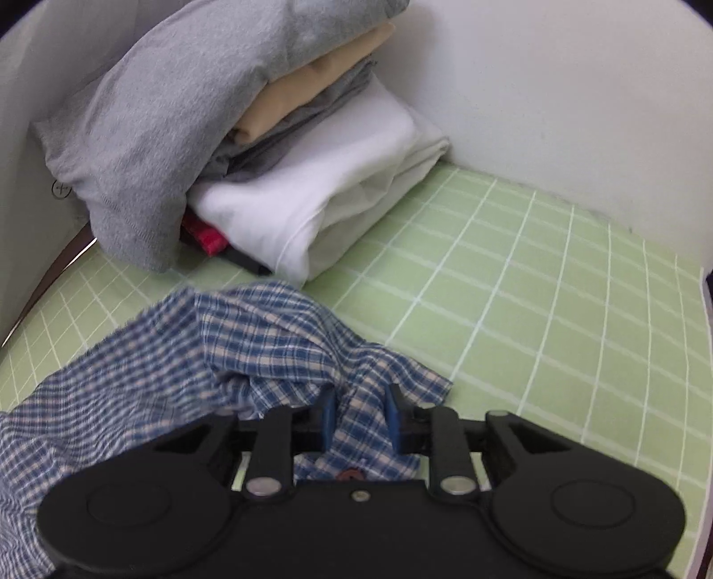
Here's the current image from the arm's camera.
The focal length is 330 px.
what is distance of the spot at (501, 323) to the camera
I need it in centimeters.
21 cm
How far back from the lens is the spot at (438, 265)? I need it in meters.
0.25 m
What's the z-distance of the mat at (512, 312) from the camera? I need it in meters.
0.22 m
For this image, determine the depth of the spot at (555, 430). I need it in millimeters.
163 mm
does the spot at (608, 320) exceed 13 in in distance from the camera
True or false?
false
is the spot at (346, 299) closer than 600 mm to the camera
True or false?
true
